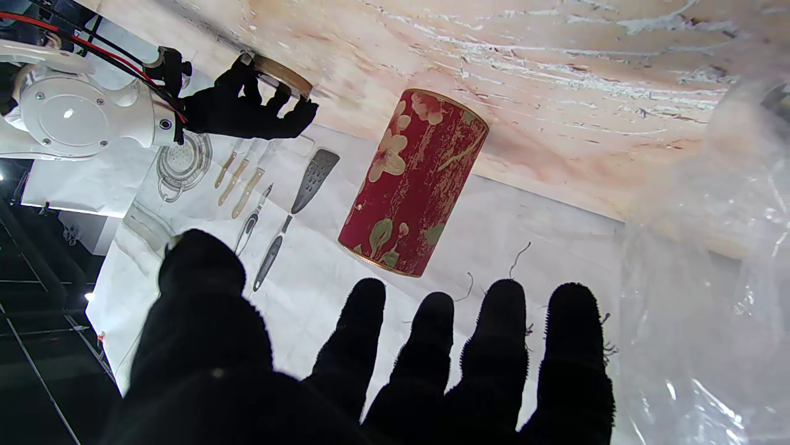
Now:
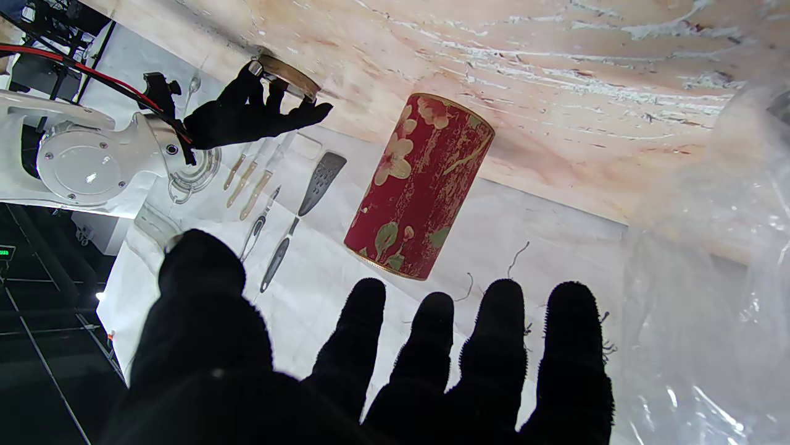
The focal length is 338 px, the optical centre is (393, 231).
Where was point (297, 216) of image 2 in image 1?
[290, 214]
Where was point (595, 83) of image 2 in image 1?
[590, 78]
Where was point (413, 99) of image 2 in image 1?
[407, 94]
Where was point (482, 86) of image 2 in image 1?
[476, 82]
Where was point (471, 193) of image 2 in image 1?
[466, 189]
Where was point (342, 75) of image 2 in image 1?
[335, 70]
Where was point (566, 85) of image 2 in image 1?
[561, 80]
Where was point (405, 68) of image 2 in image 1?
[399, 63]
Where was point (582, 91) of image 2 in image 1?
[577, 86]
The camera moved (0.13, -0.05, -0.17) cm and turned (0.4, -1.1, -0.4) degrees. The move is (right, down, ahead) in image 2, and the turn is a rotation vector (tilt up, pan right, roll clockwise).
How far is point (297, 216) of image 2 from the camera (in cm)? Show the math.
In image 1: (290, 214)
Lens distortion: small
Without the rotation = (290, 214) rotated by (-0.4, 1.1, 0.4) degrees = (297, 216)
Shift in x = 297 − 297 = 0 px, too small to triangulate
Estimated depth ≈ 79.2 cm
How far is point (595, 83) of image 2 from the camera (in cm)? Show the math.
In image 1: (590, 78)
Lens distortion: small
Without the rotation = (590, 78) rotated by (-0.4, 1.1, 0.4) degrees = (599, 81)
Shift in x = 599 − 595 = 4 px, too small to triangulate
Estimated depth ≈ 19.4 cm
